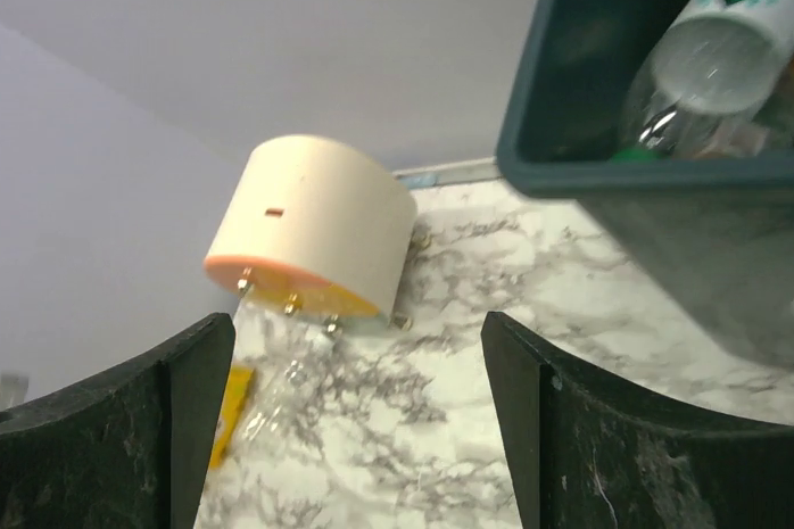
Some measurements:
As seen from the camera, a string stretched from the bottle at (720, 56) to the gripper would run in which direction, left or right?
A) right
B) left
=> B) left
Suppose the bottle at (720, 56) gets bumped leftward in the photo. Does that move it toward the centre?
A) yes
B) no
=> A) yes
